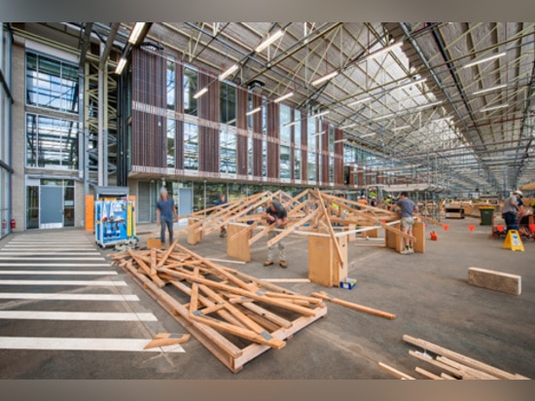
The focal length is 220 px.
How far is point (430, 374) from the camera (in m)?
2.104
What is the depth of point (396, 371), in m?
2.101
